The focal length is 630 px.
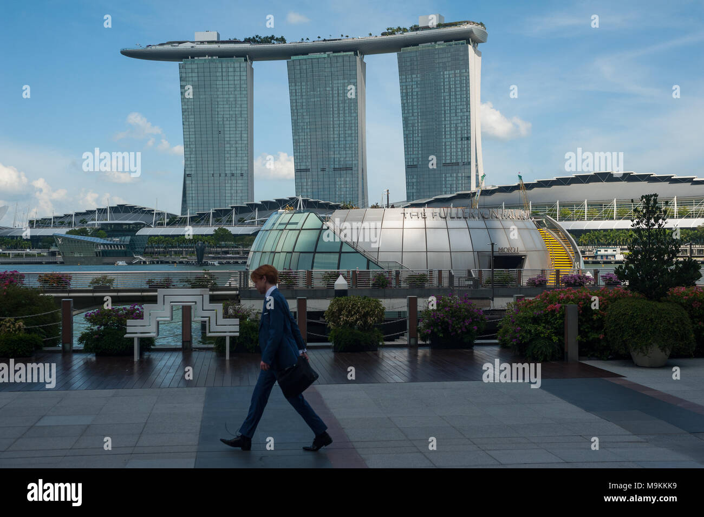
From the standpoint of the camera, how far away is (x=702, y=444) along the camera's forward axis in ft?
25.6

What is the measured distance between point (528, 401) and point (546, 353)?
146 inches

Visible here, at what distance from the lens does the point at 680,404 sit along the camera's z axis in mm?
9992

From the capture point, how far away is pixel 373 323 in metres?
16.2

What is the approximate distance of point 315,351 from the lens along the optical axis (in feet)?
51.0

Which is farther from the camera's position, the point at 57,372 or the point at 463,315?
the point at 463,315

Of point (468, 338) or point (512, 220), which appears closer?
point (468, 338)

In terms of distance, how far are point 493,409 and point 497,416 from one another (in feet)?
1.47

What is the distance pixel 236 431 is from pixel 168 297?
6.89 meters

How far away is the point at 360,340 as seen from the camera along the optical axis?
50.6 feet

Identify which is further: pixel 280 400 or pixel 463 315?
pixel 463 315

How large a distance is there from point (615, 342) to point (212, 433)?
896cm

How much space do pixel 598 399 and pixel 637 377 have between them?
228 centimetres

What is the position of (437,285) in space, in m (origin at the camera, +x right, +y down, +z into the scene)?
(4.30, 1.36, 31.69)

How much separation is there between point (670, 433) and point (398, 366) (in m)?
6.12

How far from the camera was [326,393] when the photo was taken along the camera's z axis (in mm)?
10984

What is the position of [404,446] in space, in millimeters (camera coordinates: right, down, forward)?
(643, 2320, 7785)

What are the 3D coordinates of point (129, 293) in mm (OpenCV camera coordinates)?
(-11182, 1743, 31812)

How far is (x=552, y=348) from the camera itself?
1377 cm

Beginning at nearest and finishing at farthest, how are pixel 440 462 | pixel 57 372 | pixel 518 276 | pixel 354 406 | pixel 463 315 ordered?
pixel 440 462, pixel 354 406, pixel 57 372, pixel 463 315, pixel 518 276

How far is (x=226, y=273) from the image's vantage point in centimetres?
3241

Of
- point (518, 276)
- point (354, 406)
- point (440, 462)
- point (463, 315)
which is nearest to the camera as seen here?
point (440, 462)

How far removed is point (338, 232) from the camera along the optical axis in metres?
35.1
